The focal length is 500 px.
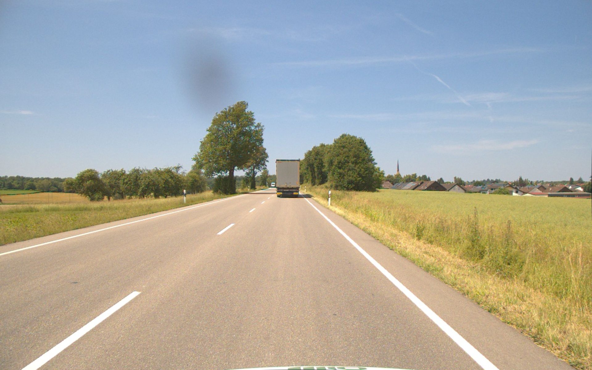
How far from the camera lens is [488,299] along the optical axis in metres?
6.56

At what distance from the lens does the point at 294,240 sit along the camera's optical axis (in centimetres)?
1372

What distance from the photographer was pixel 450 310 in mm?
6170

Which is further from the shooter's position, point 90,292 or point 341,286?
point 341,286

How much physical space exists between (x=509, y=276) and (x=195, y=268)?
6289mm

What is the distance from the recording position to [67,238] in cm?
1340

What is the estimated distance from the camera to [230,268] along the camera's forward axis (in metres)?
9.13

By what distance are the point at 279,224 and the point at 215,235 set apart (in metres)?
4.58

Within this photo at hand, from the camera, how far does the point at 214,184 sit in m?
76.7

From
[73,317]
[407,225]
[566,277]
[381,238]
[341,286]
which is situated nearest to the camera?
[73,317]

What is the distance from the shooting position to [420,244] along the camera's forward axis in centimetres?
1414

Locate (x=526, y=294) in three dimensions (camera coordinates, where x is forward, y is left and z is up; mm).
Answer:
(7540, -3417, -1620)

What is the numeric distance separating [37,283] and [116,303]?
7.03 feet

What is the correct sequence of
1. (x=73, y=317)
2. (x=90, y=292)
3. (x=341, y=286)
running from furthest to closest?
(x=341, y=286) > (x=90, y=292) > (x=73, y=317)

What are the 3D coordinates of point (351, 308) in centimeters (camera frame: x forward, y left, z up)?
(622, -63, -151)

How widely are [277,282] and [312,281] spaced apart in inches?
21.9

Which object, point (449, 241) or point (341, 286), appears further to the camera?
point (449, 241)

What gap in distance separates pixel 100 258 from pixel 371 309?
6.35 meters

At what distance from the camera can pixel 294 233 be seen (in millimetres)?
15410

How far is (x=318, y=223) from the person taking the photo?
64.3ft

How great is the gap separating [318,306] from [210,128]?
235 ft

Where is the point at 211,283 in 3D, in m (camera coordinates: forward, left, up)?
(7.63, 1.37, -1.48)

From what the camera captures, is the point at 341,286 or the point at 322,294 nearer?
the point at 322,294
